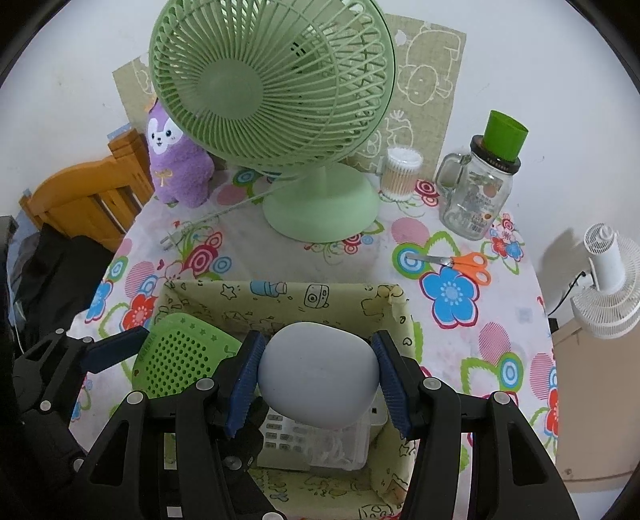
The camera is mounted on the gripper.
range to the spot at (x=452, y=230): 0.325m
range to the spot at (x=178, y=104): 0.157m
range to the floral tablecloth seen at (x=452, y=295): 0.271m
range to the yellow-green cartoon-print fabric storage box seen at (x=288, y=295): 0.173m
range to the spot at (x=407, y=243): 0.317m
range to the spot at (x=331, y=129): 0.160m
